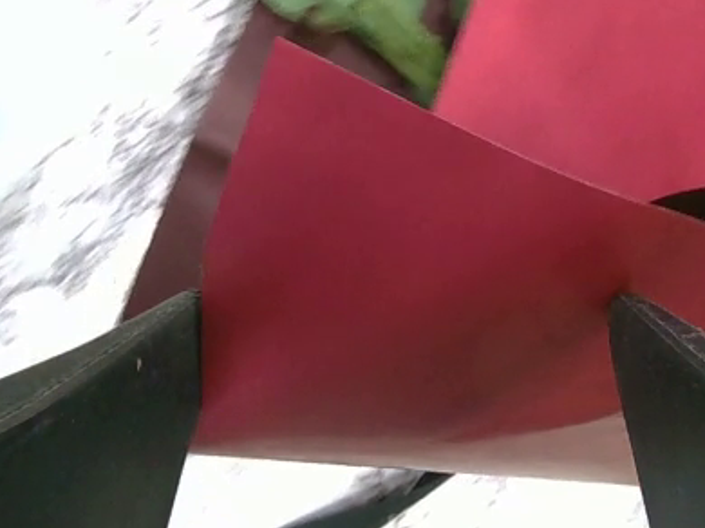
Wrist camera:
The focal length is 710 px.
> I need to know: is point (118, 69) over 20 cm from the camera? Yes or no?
Yes.
